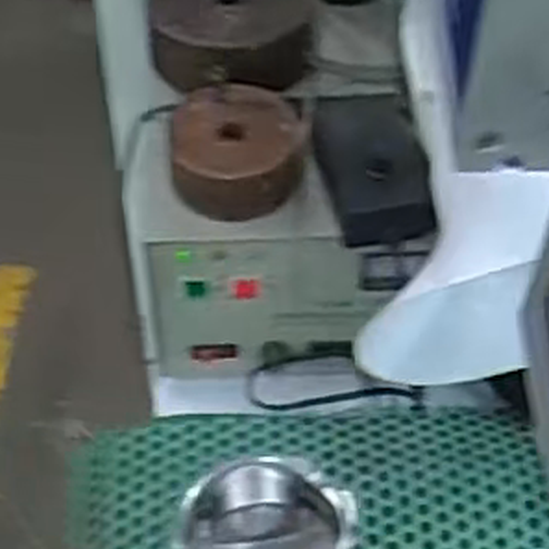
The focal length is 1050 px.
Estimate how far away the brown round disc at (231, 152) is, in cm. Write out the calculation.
Endpoints: (169, 152), (306, 152)
Physical span ≈ 7.7 cm
Span in the image = 306 - 169 = 137 px
Depth = focal length × physical span / span in the image = 1050 × 7.7 / 137 = 59.0 cm
